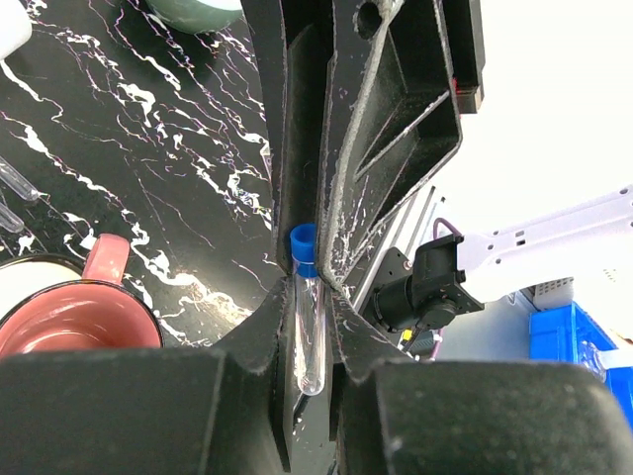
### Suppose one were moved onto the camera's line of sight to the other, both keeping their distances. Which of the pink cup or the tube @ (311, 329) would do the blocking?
The tube.

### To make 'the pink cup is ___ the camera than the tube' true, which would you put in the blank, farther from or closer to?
Farther from.

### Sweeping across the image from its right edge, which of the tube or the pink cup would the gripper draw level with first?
The tube.

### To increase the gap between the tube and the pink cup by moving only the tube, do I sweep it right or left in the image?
Right.

